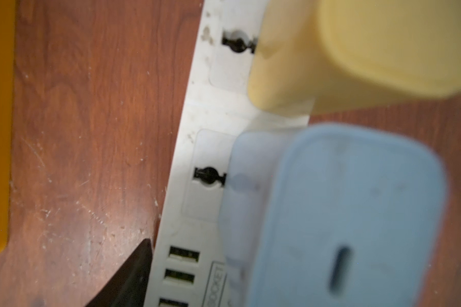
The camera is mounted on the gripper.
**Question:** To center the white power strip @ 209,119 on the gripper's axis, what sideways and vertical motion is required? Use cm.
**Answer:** 0.1 to the left / 6.7 up

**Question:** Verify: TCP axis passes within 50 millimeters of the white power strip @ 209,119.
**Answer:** no

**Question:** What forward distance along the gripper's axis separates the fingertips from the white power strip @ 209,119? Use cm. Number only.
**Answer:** 0.8

